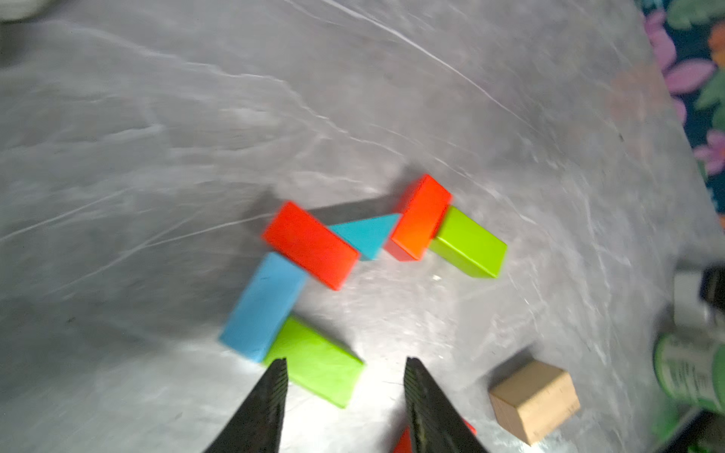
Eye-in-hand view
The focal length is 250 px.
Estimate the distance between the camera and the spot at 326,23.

22.3 centimeters

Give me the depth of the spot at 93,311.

15.4 centimeters

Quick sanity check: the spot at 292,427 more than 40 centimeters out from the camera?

nope

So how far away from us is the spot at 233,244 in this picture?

18.0 centimeters

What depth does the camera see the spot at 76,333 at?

15.0 centimeters

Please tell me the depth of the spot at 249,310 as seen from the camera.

15.1 centimeters

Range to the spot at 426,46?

25.0 centimeters

